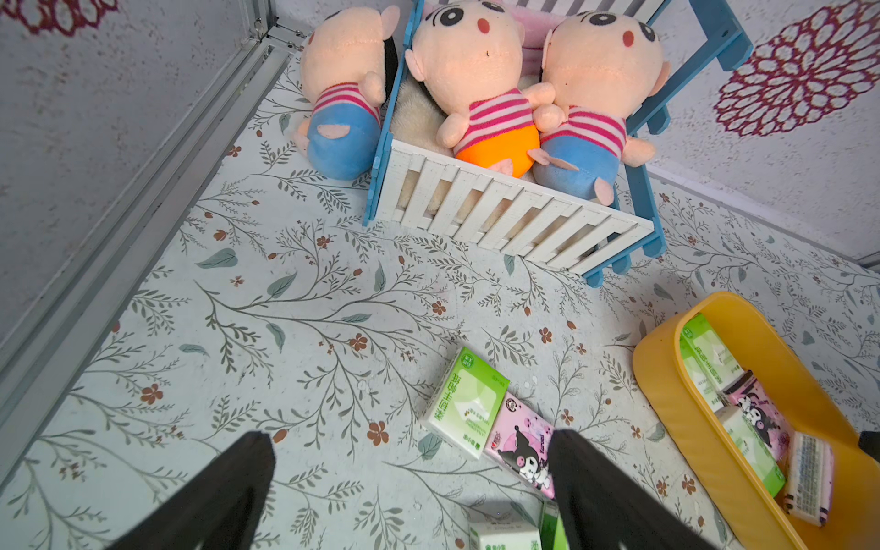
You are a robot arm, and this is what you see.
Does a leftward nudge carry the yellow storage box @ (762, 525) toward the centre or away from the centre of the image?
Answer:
toward the centre
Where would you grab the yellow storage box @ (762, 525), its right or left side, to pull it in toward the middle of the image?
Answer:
left
